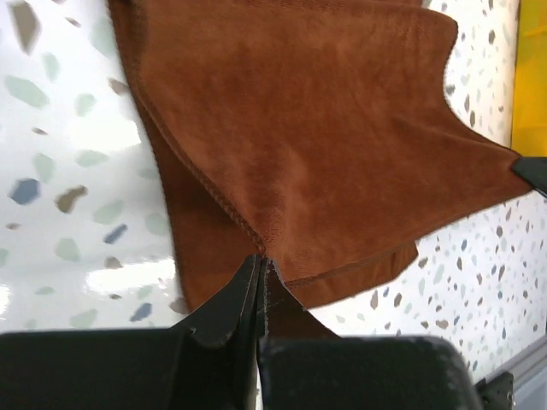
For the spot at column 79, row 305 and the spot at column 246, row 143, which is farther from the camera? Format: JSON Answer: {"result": "spot at column 246, row 143"}
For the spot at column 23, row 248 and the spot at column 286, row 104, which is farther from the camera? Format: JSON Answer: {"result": "spot at column 286, row 104"}
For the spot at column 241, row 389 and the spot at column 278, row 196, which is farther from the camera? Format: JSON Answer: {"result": "spot at column 278, row 196"}
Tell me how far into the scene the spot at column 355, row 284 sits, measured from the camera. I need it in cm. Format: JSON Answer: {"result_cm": 33.2}
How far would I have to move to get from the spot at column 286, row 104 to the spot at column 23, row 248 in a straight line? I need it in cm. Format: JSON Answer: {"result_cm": 20.4}
